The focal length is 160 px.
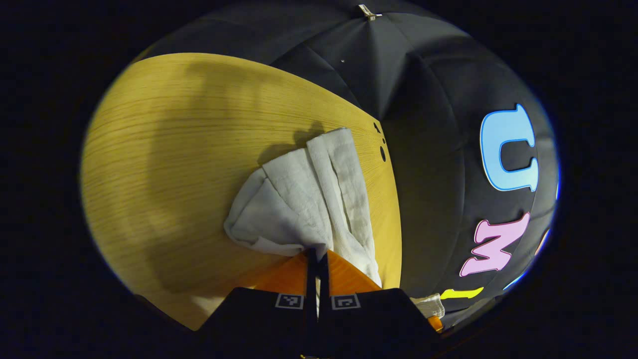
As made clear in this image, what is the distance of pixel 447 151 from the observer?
0.404 meters

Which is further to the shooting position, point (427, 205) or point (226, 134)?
point (427, 205)

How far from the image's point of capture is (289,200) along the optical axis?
0.432 feet

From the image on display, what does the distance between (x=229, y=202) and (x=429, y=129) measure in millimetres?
616

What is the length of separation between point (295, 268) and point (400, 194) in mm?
644

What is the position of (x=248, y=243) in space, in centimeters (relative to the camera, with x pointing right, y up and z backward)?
(-5.1, -5.0, -10.0)

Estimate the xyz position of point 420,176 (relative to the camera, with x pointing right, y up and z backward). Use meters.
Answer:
(0.393, 0.027, -0.525)

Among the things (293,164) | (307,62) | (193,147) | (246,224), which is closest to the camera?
(193,147)

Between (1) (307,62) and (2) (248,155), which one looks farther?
(1) (307,62)

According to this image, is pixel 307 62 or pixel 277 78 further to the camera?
pixel 307 62

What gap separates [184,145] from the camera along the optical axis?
0.071 metres

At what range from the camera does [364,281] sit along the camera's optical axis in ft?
0.251

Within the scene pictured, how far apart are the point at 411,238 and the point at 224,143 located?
776 millimetres

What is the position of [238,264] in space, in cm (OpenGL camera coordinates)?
(-5.9, -6.7, -9.1)

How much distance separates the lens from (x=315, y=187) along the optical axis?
159 mm

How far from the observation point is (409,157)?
0.548 metres

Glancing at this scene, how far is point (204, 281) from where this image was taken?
0.219 feet

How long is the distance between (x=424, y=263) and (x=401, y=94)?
0.854 meters

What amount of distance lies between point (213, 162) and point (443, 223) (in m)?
0.694

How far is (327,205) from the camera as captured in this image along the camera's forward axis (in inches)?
6.59

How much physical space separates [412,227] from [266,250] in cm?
68.3

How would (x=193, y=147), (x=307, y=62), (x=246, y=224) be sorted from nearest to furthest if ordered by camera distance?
(x=193, y=147) → (x=246, y=224) → (x=307, y=62)

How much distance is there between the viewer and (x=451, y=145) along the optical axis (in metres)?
0.382
